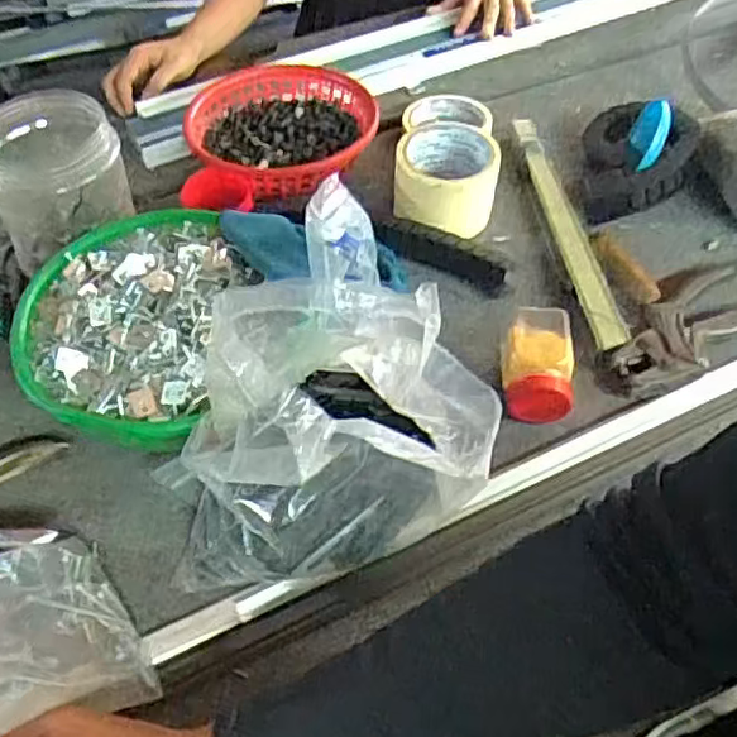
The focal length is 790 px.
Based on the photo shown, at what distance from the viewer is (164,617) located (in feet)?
1.766

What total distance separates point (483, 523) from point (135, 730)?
0.899ft

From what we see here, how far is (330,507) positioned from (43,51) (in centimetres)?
164.8

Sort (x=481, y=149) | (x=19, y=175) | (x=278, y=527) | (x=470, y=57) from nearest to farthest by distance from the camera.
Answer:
(x=278, y=527)
(x=19, y=175)
(x=481, y=149)
(x=470, y=57)

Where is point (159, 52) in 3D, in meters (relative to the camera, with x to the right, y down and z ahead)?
(-0.265, -0.402, 0.974)

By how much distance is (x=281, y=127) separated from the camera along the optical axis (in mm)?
869

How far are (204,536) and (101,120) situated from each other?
0.404m

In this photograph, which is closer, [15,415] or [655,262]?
[15,415]

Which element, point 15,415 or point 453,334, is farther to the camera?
point 453,334

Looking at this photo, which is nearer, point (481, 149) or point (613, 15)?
point (481, 149)

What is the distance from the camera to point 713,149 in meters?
0.794

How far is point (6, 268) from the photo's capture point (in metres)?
0.770

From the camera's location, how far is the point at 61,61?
5.817 ft

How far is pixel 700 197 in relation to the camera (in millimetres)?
794

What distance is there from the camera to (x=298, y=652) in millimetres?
524

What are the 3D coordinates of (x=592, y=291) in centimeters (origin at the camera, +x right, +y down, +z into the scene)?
(19.9, -7.0, 73.3)

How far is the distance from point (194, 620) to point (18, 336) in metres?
0.269

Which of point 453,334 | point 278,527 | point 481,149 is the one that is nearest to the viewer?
point 278,527

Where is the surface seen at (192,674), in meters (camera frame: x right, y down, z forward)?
(-0.114, 0.197, 0.510)

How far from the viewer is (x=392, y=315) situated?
0.463 m

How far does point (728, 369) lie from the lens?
0.679 metres

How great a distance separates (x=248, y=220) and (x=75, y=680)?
38.5 cm

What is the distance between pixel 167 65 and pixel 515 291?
1.848 feet
